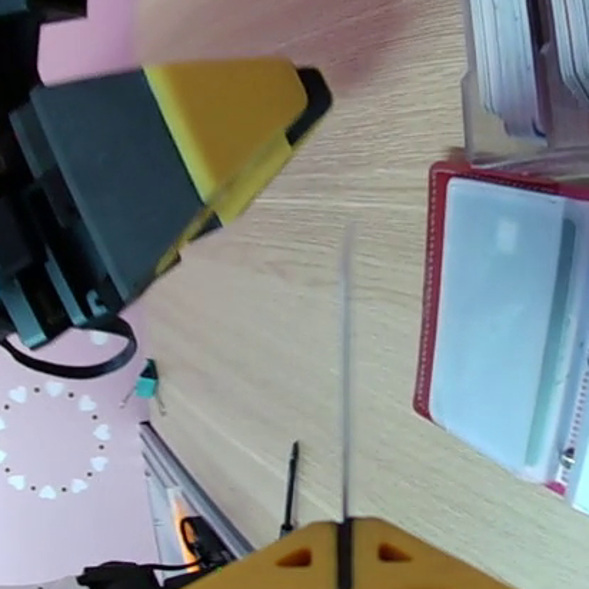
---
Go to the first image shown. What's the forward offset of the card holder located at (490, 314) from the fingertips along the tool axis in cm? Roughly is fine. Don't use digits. Eleven centimetres.
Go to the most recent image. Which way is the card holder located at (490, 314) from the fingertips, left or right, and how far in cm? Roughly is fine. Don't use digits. Five centimetres to the right.
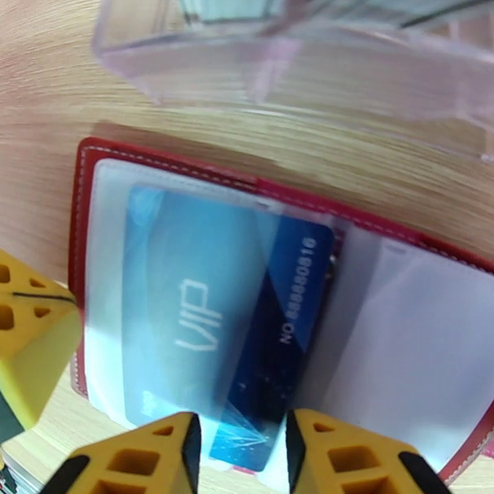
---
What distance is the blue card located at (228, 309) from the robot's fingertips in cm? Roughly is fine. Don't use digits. Four centimetres.
